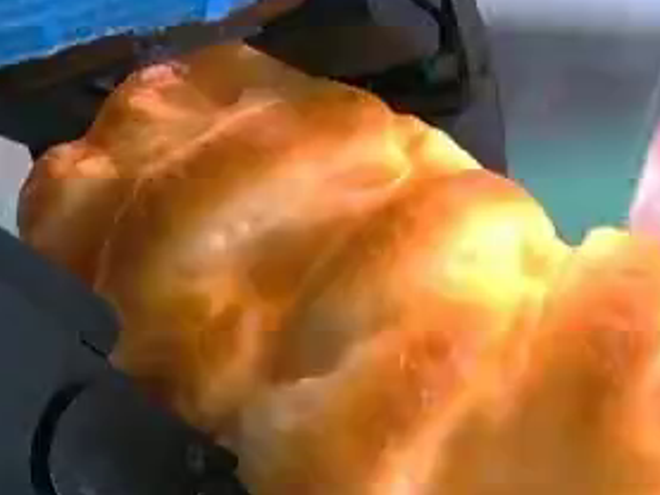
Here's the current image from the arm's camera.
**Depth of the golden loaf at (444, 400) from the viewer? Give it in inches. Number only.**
3.7

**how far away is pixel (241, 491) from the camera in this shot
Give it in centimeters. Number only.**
10.0

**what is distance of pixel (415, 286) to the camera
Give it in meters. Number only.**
0.095

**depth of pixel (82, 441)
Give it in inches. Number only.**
3.3

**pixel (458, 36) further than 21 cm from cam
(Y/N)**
N

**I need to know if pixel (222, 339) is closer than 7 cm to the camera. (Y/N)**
N

